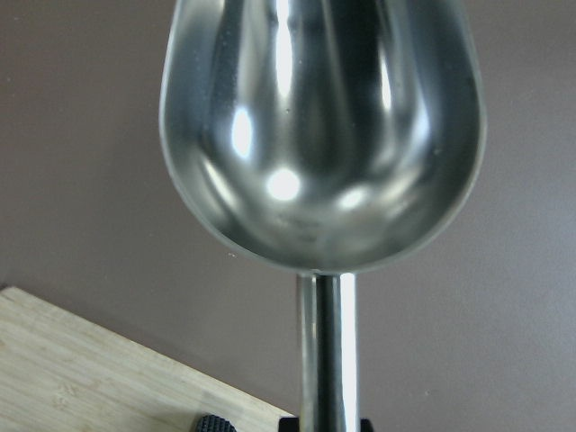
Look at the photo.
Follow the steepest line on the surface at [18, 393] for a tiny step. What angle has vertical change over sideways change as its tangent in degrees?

0°

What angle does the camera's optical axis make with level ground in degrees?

80°

